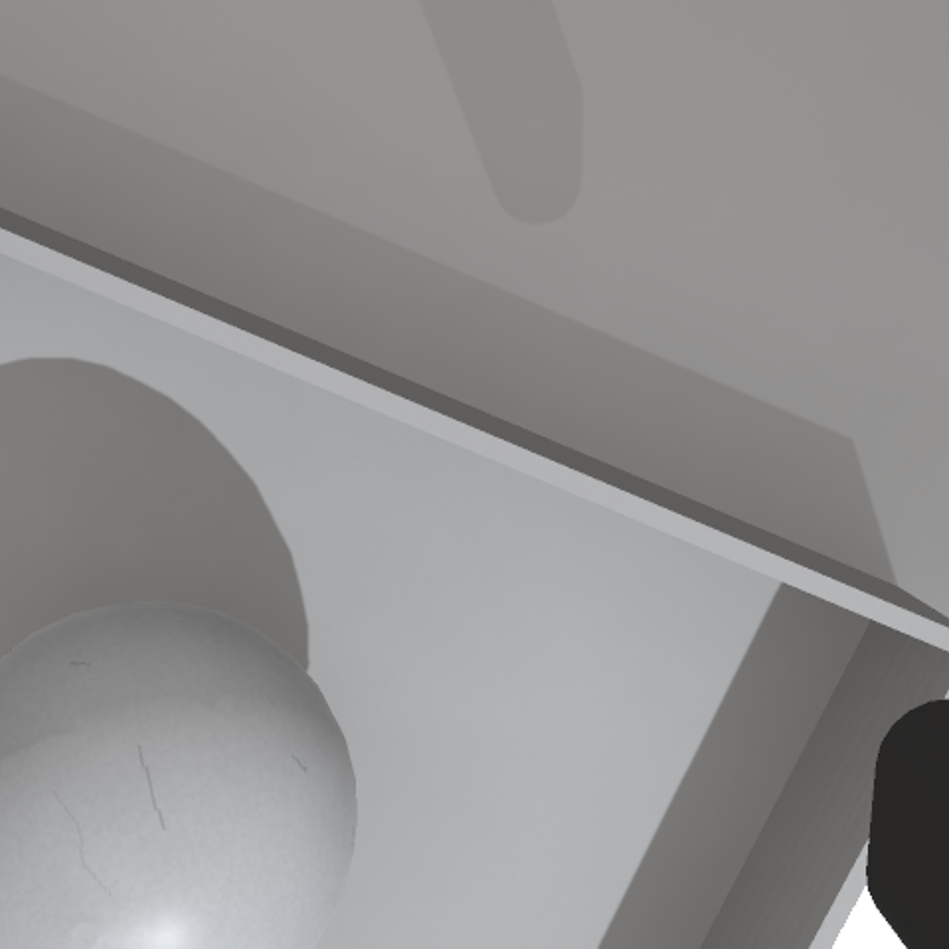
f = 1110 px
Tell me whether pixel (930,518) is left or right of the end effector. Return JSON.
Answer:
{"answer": "right"}
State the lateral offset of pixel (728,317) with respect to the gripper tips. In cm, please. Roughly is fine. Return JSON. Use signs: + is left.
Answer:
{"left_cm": -6}
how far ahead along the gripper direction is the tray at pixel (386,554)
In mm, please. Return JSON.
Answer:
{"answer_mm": 76}
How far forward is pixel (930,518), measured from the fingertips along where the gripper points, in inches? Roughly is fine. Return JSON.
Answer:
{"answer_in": 3}
